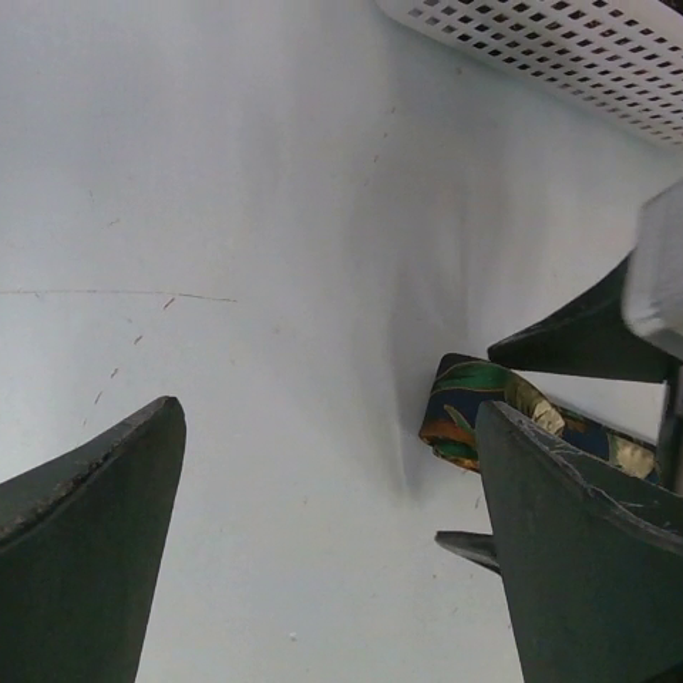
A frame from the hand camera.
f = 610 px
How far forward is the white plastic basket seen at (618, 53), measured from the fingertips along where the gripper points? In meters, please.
0.216 m along the approach axis.

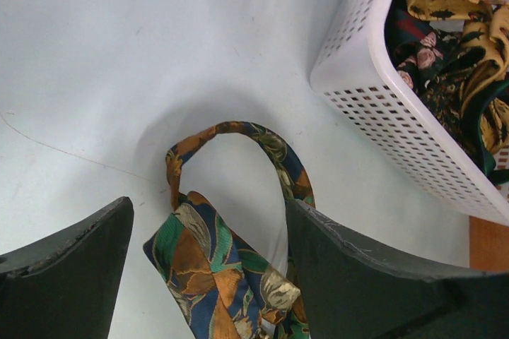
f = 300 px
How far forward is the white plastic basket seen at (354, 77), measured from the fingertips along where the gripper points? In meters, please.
0.142 m along the approach axis.

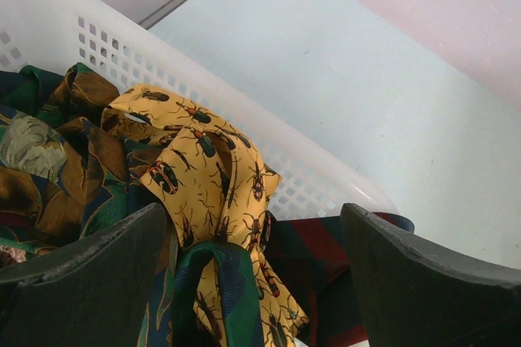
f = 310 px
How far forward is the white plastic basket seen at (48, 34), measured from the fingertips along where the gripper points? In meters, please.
0.158 m along the approach axis.

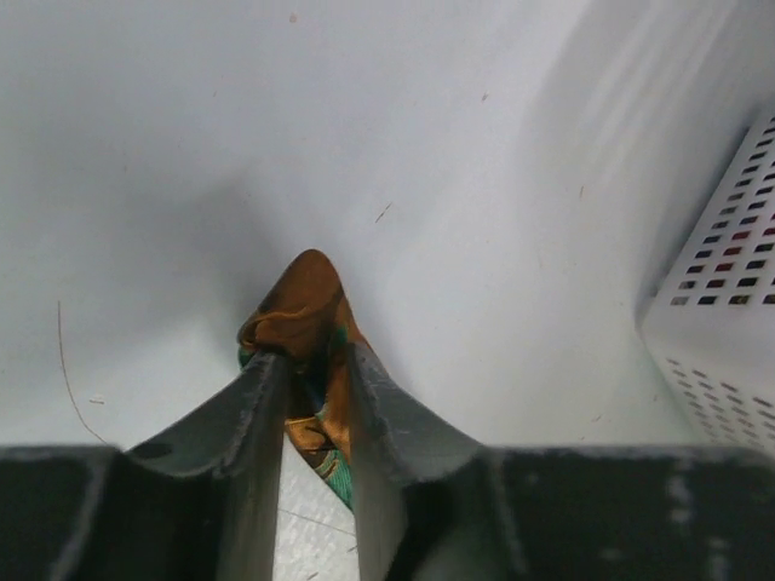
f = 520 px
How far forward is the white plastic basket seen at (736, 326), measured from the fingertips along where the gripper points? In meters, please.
0.051 m along the approach axis.

